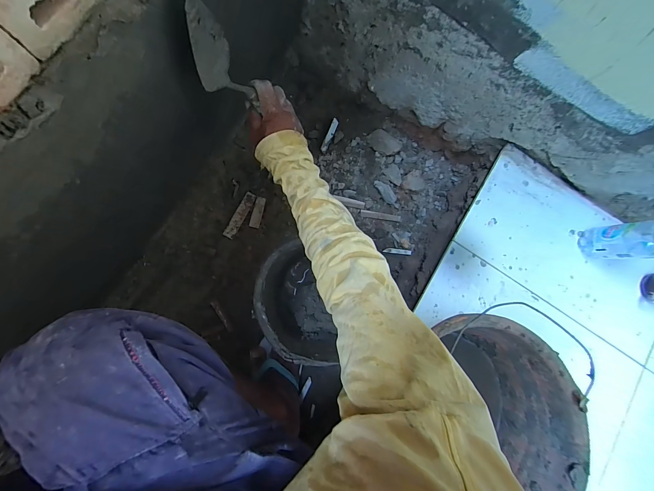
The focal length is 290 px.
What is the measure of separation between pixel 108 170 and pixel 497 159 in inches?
28.33

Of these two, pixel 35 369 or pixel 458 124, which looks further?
pixel 458 124

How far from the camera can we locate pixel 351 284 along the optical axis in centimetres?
33.8

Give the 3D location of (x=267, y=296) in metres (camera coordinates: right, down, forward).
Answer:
(-0.121, 0.103, 0.587)

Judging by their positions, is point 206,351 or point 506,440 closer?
point 206,351

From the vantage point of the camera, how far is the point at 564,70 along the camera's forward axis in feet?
1.411

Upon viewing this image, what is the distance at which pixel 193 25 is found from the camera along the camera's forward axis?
336mm

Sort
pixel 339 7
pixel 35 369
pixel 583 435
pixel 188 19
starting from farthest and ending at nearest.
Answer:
pixel 339 7
pixel 583 435
pixel 188 19
pixel 35 369

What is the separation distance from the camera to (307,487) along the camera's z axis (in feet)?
0.736

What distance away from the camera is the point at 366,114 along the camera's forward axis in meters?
0.747

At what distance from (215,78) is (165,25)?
0.081 metres

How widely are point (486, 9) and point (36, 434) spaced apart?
0.730 m

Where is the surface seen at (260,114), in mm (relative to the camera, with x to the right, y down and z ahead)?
(-101, -200, 444)

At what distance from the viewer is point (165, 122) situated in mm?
441

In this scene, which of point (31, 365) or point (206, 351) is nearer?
point (31, 365)

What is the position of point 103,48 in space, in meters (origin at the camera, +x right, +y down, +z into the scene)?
(-0.226, -0.198, 0.294)

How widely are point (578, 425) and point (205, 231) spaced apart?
28.32 inches

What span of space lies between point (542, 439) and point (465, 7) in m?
0.633

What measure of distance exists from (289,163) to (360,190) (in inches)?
12.90

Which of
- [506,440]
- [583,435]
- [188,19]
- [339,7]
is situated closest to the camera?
[188,19]

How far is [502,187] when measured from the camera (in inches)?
24.31

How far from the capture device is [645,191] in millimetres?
573

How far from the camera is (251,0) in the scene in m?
0.456
